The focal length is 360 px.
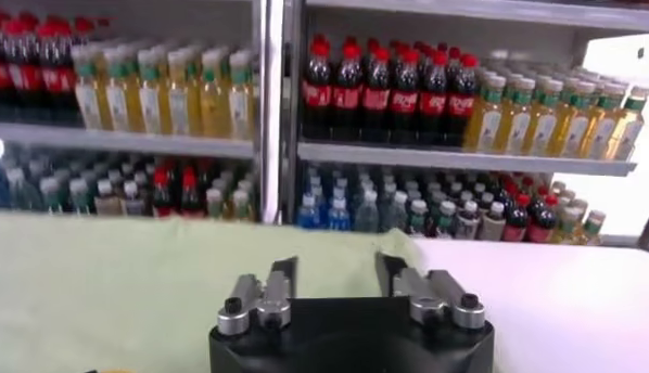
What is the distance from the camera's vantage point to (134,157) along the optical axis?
1.122 m

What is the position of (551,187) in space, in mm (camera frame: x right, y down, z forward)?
(742, 2, 1149)

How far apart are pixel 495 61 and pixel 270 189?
84.3 cm

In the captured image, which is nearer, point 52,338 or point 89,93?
point 52,338

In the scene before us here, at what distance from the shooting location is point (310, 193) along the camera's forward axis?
1.003m

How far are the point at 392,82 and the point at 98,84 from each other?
2.323 feet

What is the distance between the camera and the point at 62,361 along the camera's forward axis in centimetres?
22.7

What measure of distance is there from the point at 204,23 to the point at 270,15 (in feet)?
1.749

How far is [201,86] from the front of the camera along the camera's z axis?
0.874 m

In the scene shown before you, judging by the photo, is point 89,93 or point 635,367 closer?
point 635,367

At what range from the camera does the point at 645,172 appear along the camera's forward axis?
4.818 ft

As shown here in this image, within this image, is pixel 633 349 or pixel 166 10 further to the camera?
pixel 166 10

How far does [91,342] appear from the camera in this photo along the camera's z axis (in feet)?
0.788

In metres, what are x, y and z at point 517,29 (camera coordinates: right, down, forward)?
(0.612, -0.498, 1.125)

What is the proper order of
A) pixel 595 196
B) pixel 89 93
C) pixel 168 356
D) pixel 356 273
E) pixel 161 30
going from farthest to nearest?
1. pixel 595 196
2. pixel 161 30
3. pixel 89 93
4. pixel 356 273
5. pixel 168 356

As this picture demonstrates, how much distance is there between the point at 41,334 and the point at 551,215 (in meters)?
1.100

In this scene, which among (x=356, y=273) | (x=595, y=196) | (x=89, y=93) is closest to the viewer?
(x=356, y=273)

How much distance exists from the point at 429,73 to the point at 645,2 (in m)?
0.529

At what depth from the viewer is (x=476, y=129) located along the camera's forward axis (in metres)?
0.907

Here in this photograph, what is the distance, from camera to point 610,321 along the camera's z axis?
292 mm

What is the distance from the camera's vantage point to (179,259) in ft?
1.071

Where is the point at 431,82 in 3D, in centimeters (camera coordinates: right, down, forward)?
(25.8, -25.0, 86.3)

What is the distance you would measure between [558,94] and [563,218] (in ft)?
1.132
